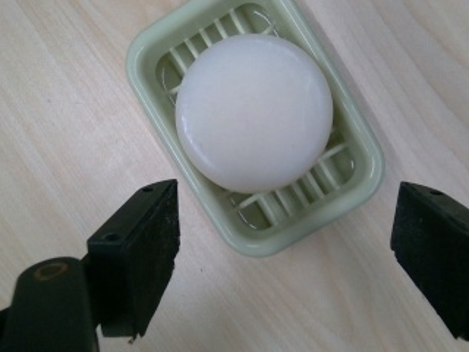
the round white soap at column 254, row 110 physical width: 6.4 cm
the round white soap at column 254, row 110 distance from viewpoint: 12.7 cm
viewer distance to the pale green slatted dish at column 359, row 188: 14.7 cm
